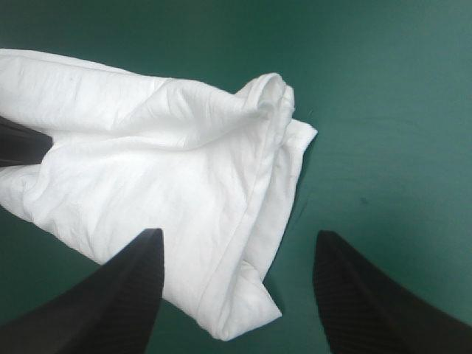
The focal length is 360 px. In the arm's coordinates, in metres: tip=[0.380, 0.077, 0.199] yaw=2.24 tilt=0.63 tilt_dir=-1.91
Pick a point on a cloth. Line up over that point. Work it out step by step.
Cloth: at (194, 160)
Where the gripper would land: (305, 238)
Offset right in the picture: about -0.079 m
Offset up in the picture: about 0.053 m
Picture right, in the arm's axes = (cos(yaw), sin(yaw)) = (cos(2.24), sin(2.24)) = (-0.620, 0.784)
Picture up, in the arm's axes = (-sin(yaw), cos(yaw)) = (-0.784, -0.620)
Move = offset right * picture right + offset up * picture up = -0.079 * (-0.620, 0.784) + 0.053 * (-0.784, -0.620) = (0.007, -0.095) m
Goal = tip + move = (0.380, 0.077) + (0.007, -0.095) = (0.387, -0.018) m
Distance to move = sqrt(0.007^2 + (-0.095)^2) = 0.095 m
Already lined up (within 0.02 m)? 0.095 >= 0.02, so no
